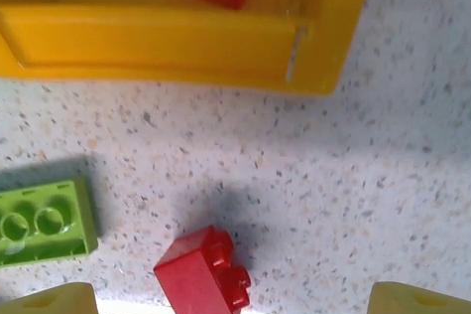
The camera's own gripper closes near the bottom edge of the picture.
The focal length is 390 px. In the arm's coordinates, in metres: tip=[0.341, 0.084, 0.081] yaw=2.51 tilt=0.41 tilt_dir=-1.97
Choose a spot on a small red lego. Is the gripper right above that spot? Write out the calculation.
Small red lego: at (202, 285)
Where the gripper would land: (247, 228)
Gap right in the image ≈ -0.013 m
Gap up in the image ≈ -0.012 m
Image right, in the arm's axes = (cos(yaw), sin(yaw)) = (cos(2.51), sin(2.51)) = (-0.807, 0.590)
Image up, in the arm's axes = (-sin(yaw), cos(yaw)) = (-0.590, -0.807)
Move = gap right · image right + gap up · image up = -0.013 · (-0.807, 0.590) + (-0.012) · (-0.590, -0.807) = (0.018, 0.002) m
Target = tip + move = (0.341, 0.084) + (0.018, 0.002) = (0.359, 0.086) m
Length of the move = √(0.018² + 0.002²) = 0.018 m
Lined up (within 0.02 m)? 0.018 < 0.02, so yes
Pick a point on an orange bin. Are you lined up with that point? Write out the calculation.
Orange bin: at (156, 38)
Where the gripper would land: (247, 228)
Gap right in the image ≈ -0.025 m
Gap up in the image ≈ 0.070 m
Image right, in the arm's axes = (cos(yaw), sin(yaw)) = (cos(2.51), sin(2.51)) = (-0.807, 0.590)
Image up, in the arm's axes = (-sin(yaw), cos(yaw)) = (-0.590, -0.807)
Move = gap right · image right + gap up · image up = -0.025 · (-0.807, 0.590) + 0.070 · (-0.590, -0.807) = (-0.021, -0.071) m
Target = tip + move = (0.341, 0.084) + (-0.021, -0.071) = (0.320, 0.013) m
Length of the move = √((-0.021)² + (-0.071)²) = 0.074 m
Lined up (within 0.02 m)? 0.074 ≥ 0.02, so no
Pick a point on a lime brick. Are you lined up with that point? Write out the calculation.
Lime brick: at (17, 226)
Where the gripper would land: (247, 228)
Gap right in the image ≈ -0.099 m
Gap up in the image ≈ 0.002 m
Image right, in the arm's axes = (cos(yaw), sin(yaw)) = (cos(2.51), sin(2.51)) = (-0.807, 0.590)
Image up, in the arm's axes = (-sin(yaw), cos(yaw)) = (-0.590, -0.807)
Move = gap right · image right + gap up · image up = -0.099 · (-0.807, 0.590) + 0.002 · (-0.590, -0.807) = (0.079, -0.060) m
Target = tip + move = (0.341, 0.084) + (0.079, -0.060) = (0.420, 0.024) m
Length of the move = √(0.079² + (-0.060)²) = 0.099 m
Lined up (within 0.02 m)? 0.099 ≥ 0.02, so no
